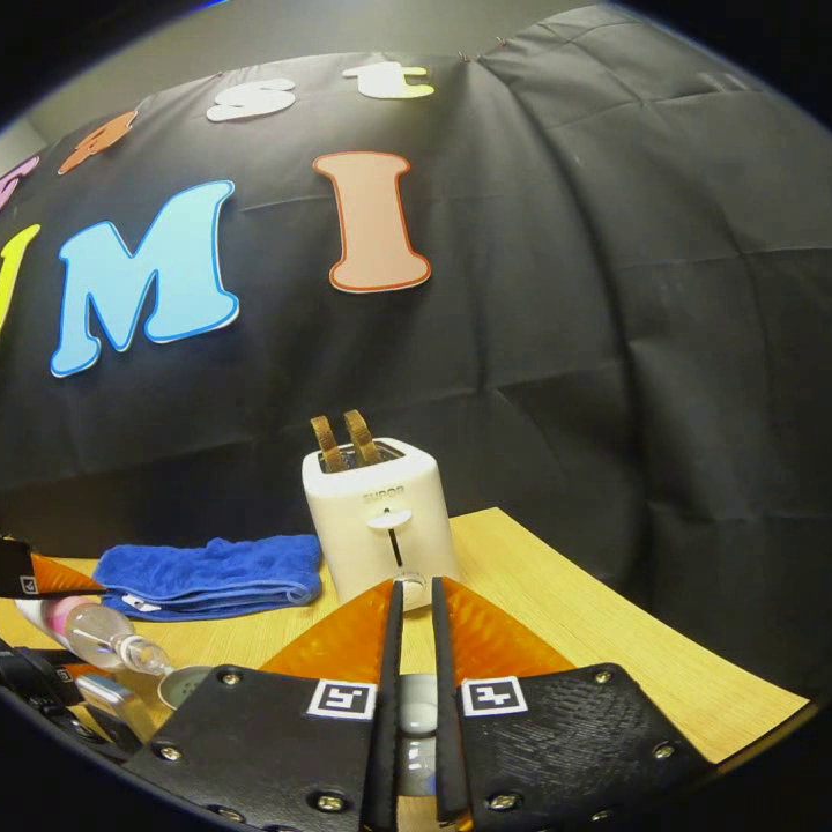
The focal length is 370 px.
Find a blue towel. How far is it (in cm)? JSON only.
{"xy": [229, 579], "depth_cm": 35.5}
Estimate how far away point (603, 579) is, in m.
0.488
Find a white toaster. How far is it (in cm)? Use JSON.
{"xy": [378, 506], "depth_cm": 29.2}
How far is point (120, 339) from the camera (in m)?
0.396
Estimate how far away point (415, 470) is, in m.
0.304
